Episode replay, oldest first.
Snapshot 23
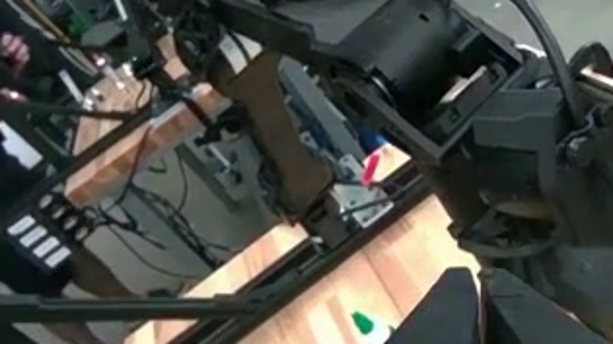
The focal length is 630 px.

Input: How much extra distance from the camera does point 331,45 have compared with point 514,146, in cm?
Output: Roughly 5.9 centimetres.
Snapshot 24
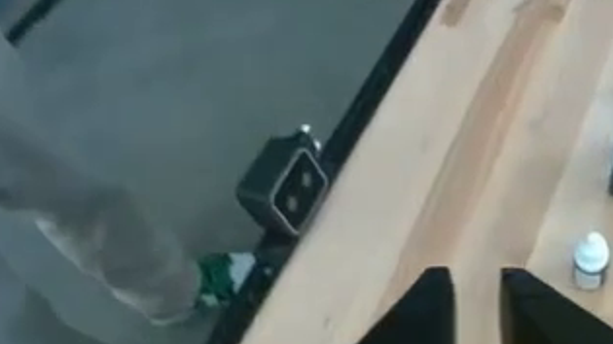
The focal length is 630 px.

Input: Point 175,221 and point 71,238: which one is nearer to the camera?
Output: Should be point 71,238.
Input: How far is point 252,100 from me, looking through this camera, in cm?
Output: 170.5 centimetres.
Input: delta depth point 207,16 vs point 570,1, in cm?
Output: It's 148.7 centimetres deeper.
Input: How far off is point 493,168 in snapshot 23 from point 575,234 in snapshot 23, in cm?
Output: My estimate is 5.1 centimetres.
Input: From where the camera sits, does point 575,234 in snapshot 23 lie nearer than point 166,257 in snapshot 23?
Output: yes
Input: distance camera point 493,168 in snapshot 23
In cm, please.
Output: Depth: 29.7 centimetres.
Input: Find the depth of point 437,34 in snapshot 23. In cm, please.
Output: Its depth is about 32.1 centimetres.
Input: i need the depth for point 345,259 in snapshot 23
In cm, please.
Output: The camera is 82.2 centimetres from point 345,259 in snapshot 23.
